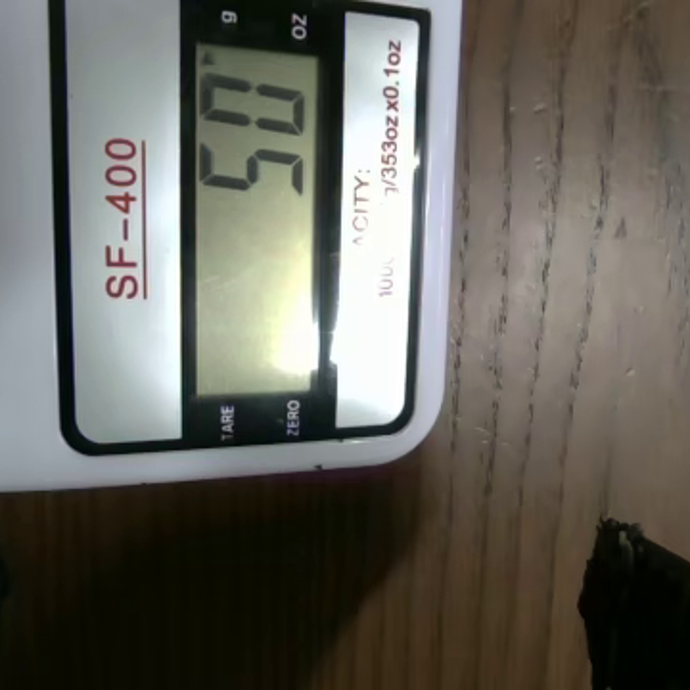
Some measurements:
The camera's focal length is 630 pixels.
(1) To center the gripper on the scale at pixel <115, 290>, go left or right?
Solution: Left
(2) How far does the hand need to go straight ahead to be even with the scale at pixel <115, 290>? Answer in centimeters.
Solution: 1.3 centimeters
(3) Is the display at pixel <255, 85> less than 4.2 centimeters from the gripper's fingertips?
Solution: No
